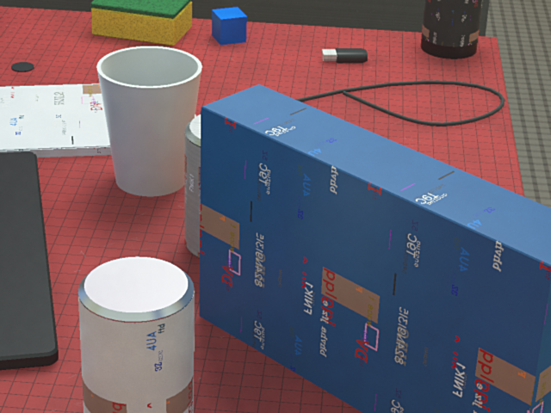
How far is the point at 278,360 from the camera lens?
96.6cm

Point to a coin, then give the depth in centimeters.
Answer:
(22, 67), 141.5 centimeters

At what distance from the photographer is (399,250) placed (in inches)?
33.11

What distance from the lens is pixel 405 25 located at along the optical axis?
1.799 meters

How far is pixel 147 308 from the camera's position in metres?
0.828

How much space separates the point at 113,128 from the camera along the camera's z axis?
115.5 centimetres

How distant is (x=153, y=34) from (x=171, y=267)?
65.8 cm

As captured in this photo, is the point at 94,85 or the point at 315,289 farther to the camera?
the point at 94,85

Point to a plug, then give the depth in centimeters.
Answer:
(345, 55), 145.2 centimeters

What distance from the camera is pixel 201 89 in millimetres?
1387

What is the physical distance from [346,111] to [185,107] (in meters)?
0.255

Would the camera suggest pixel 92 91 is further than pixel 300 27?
No

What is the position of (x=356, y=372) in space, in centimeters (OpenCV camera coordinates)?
(5.6, 11.3, 91.0)

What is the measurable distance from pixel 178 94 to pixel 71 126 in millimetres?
188

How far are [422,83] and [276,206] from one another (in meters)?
0.544

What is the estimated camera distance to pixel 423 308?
0.844 metres

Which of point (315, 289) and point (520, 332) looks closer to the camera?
point (520, 332)

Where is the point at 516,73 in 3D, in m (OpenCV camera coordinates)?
(0.588, -0.325, 3.250)

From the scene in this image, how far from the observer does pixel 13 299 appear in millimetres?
1008
